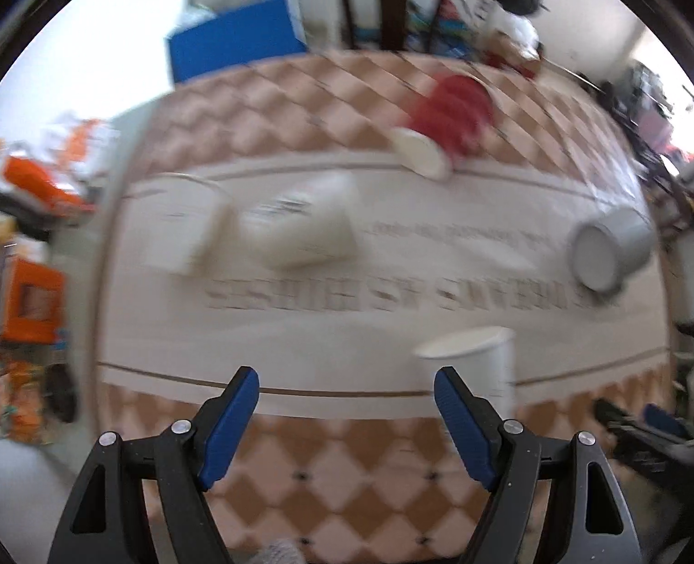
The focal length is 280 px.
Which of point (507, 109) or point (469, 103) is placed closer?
point (469, 103)

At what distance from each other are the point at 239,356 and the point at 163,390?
0.105 meters

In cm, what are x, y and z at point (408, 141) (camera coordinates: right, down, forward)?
(5.8, -13.4, 23.9)

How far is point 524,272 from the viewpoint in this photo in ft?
0.827

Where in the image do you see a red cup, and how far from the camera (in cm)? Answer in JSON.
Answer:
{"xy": [452, 112], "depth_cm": 22.9}

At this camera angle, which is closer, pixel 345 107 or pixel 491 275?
pixel 491 275

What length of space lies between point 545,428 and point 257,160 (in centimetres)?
44.1

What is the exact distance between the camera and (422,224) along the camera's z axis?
10.58 inches

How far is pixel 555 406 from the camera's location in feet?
0.703

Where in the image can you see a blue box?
(233, 34)

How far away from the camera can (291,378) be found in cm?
23.8

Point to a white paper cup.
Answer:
[475, 364]

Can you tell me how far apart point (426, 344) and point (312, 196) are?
15.9cm

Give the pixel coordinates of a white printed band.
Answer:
(343, 304)

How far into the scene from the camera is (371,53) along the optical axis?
13.78 inches

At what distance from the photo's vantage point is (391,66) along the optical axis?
0.339 metres

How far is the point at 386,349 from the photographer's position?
24.1 cm

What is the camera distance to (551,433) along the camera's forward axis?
0.679 ft

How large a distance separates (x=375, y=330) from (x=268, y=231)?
0.410 feet

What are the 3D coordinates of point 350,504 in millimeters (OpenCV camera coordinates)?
(4, 209, 204)

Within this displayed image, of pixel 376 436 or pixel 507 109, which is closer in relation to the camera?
pixel 376 436
